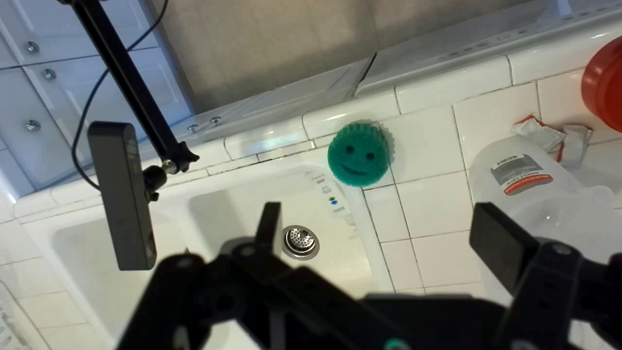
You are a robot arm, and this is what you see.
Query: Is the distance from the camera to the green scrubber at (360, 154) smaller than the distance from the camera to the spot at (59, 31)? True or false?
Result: true
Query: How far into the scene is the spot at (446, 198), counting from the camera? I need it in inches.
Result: approx. 23.4 in
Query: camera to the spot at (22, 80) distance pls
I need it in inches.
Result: approx. 35.6 in
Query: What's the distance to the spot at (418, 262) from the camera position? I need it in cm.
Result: approx. 65.9 cm
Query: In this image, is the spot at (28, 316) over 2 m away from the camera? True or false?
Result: false
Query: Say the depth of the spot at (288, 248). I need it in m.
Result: approx. 0.990 m
